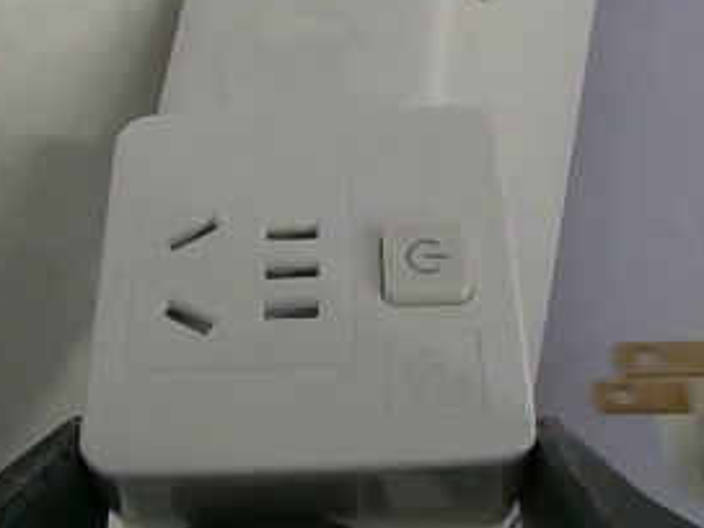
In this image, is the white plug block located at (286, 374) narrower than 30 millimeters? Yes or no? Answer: no
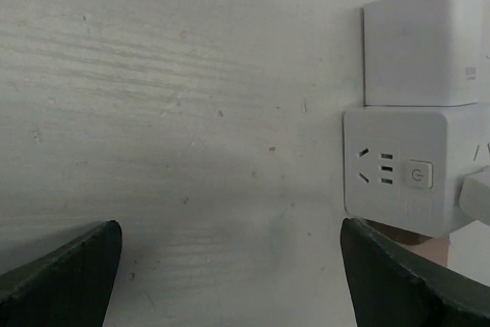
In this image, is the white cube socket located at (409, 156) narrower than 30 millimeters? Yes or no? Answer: no
